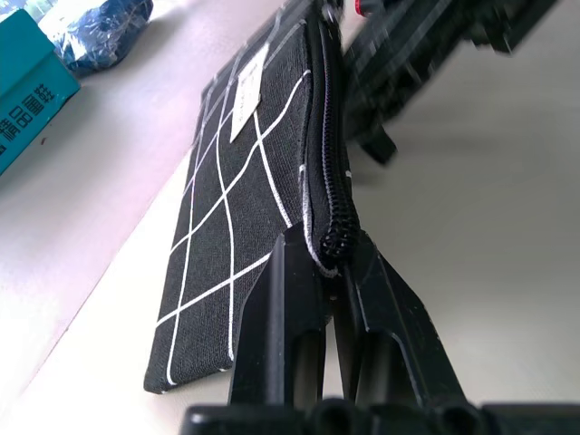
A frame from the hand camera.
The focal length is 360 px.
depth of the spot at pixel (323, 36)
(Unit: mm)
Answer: 131 mm.
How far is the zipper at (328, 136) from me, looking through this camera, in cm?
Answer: 9.5 cm.
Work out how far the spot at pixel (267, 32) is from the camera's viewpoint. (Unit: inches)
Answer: 7.4 in.
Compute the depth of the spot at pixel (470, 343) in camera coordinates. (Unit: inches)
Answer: 4.6 in.
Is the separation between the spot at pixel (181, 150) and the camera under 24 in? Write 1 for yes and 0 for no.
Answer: 1
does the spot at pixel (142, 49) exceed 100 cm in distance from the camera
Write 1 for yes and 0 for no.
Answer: 0
